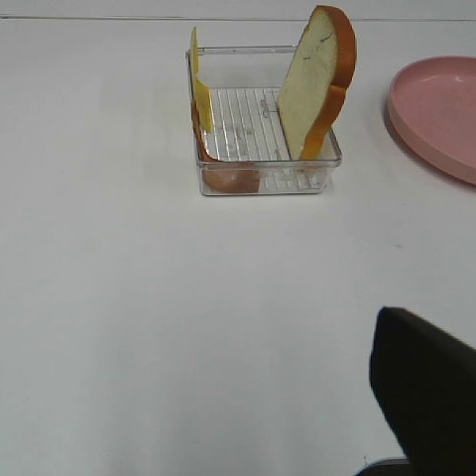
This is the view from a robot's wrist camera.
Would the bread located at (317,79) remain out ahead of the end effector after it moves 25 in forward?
No.
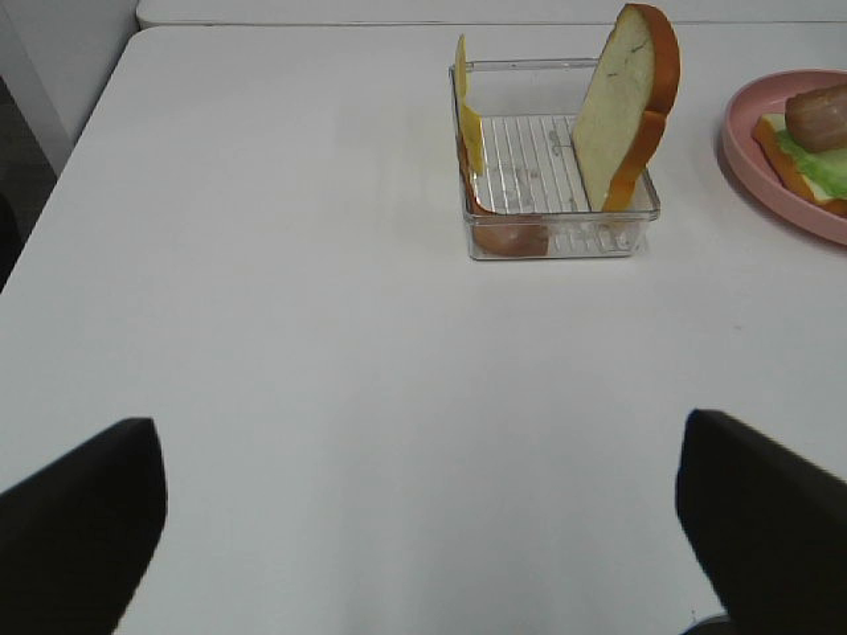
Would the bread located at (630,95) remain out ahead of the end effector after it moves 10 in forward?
Yes.
